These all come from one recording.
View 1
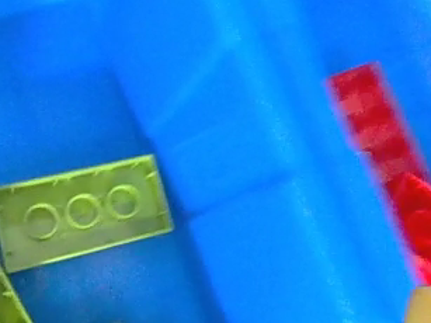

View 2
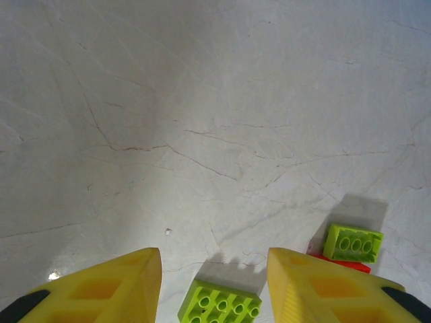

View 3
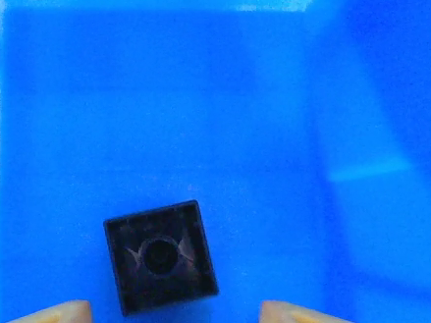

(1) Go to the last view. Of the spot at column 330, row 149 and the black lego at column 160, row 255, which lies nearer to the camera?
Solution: That's the black lego at column 160, row 255.
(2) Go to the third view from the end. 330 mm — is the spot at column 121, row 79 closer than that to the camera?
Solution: yes
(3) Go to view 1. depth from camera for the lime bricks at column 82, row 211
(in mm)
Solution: 214 mm from the camera.
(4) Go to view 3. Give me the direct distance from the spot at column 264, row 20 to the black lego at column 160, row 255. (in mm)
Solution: roughly 105 mm
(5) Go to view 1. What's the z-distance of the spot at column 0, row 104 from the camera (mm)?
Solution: Around 220 mm.
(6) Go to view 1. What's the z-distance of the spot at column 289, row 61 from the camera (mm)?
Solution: 138 mm, roughly.
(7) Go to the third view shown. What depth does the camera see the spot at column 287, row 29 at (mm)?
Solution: About 168 mm from the camera.
